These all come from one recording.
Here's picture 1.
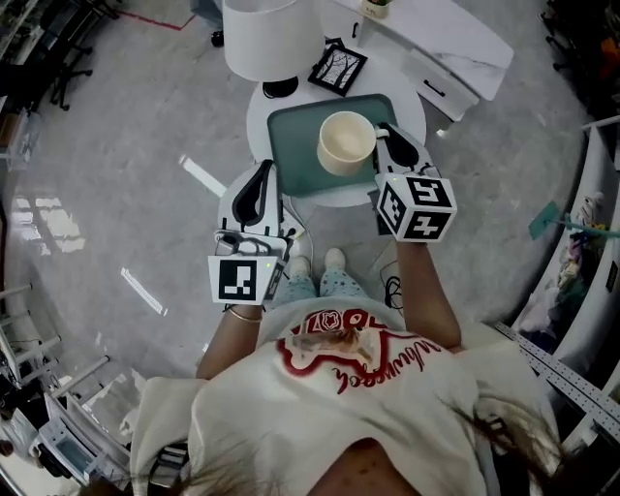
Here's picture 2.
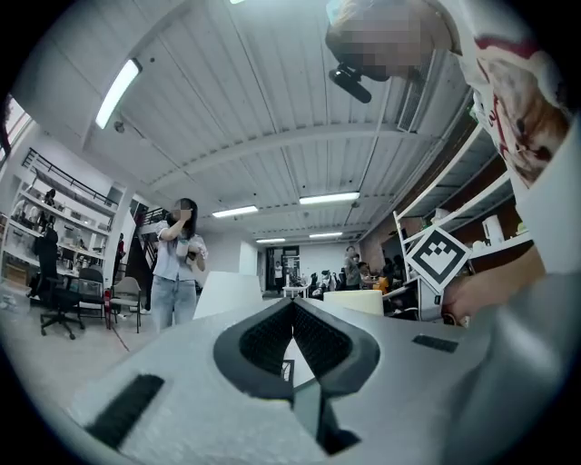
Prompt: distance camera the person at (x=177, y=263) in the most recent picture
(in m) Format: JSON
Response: {"answer_m": 0.87}

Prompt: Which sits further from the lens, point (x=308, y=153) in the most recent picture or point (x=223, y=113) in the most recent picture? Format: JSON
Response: {"answer": "point (x=308, y=153) in the most recent picture"}

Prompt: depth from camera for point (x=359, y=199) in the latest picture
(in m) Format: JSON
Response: {"answer_m": 3.52}

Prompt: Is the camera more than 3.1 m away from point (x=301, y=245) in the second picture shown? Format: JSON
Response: {"answer": true}

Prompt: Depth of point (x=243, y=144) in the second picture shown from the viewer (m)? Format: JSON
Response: {"answer_m": 1.88}

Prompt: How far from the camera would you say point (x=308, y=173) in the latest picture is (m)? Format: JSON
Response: {"answer_m": 2.66}

